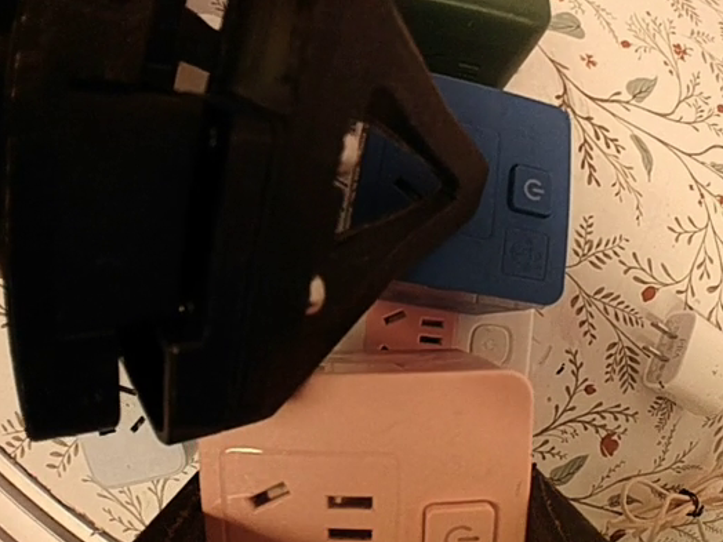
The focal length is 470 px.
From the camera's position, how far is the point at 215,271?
0.05 metres

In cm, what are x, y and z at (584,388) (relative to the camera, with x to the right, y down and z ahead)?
(10.6, 5.7, 20.4)

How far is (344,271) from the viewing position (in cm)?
8.3

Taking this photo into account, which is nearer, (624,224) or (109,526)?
(109,526)

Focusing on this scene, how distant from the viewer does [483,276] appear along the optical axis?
114mm

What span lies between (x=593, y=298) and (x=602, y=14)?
0.582 ft

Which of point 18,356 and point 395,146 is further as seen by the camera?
point 395,146

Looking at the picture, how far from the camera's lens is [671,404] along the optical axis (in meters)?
0.21

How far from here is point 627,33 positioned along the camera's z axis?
0.24m

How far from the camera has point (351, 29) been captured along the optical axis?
48mm

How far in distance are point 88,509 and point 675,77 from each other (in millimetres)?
405

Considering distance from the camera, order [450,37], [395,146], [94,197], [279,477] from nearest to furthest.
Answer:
[94,197]
[279,477]
[395,146]
[450,37]

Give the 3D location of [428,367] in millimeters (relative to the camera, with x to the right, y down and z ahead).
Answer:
(12, 18, 85)

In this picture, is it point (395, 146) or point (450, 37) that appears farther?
point (450, 37)

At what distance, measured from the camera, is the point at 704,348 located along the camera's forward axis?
7.27 inches

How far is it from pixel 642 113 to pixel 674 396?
6.18 inches

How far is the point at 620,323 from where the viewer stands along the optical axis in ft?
0.69

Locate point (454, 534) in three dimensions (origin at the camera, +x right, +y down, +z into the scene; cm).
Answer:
(1.6, 4.7, 7.4)

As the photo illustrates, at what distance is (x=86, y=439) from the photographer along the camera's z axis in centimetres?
15.5

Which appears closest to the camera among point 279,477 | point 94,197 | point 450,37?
point 94,197

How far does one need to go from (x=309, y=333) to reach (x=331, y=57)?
0.132 ft

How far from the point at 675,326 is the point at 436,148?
7.54 inches

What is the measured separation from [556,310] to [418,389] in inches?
6.04
